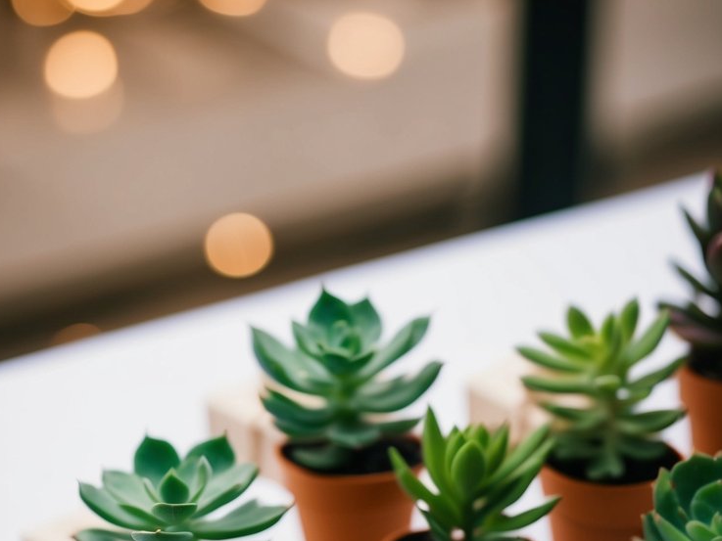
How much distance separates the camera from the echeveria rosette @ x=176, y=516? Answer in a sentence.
The echeveria rosette @ x=176, y=516 sits about 903 mm away.
